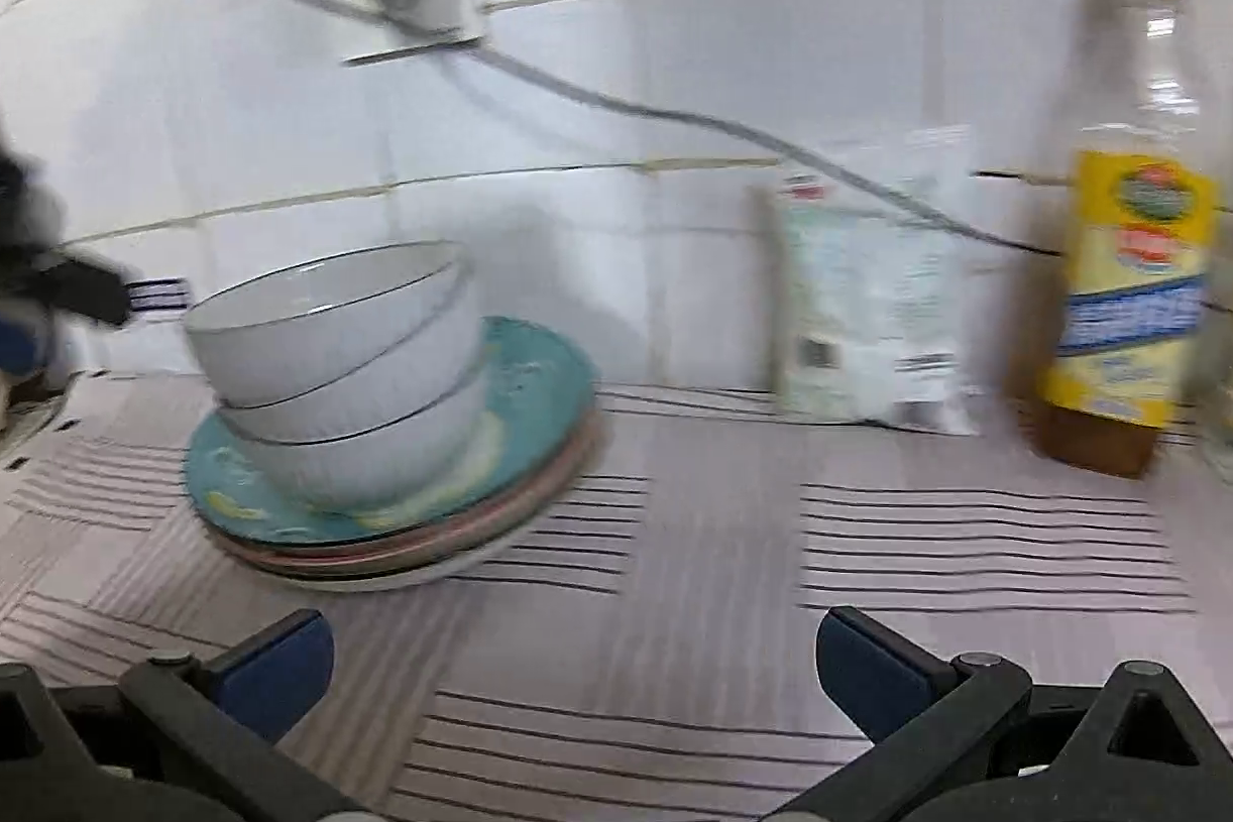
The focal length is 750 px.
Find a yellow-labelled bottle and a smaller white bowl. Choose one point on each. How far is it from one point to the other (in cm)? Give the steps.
Yellow-labelled bottle: at (1139, 200), depth ≈ 25.9 cm
Smaller white bowl: at (422, 368), depth ≈ 28.0 cm
Difference in the image plane ≈ 33.1 cm
Depth difference = 28.0 - 25.9 = 2.1 cm
Straight-line distance = √(difference in the image plane² + depth difference²) = √(33.1² + 2.1²) = 33.2 cm
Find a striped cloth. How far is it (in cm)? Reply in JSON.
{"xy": [624, 669], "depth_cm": 26.3}
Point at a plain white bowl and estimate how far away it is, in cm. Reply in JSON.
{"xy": [276, 336], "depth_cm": 25.0}
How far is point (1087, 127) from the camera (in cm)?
30.9
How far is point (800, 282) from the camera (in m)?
0.370
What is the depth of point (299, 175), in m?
0.448
